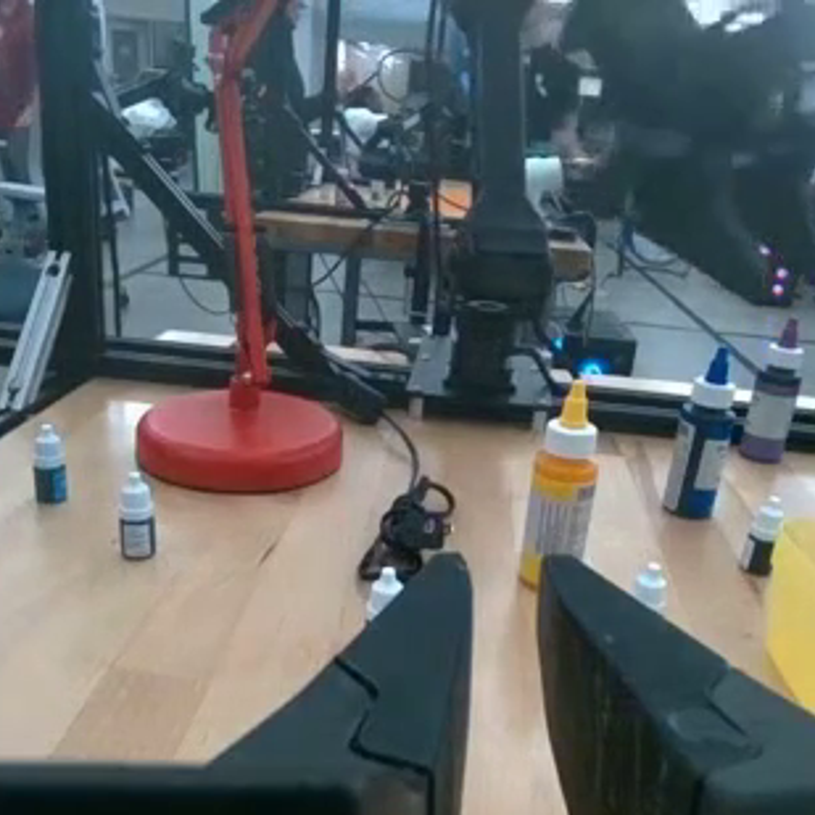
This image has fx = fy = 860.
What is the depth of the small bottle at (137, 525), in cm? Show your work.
Actual size ≈ 4.9 cm
Edges: (137, 473), (137, 557)
Size in pixels = 557 − 473 = 84 px
Depth = focal length × actual size ÷ size in pixels = 860 × 4.9 ÷ 84 = 50.2 cm
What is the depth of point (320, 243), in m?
0.993
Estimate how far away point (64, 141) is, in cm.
70.6
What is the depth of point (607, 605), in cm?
9.0
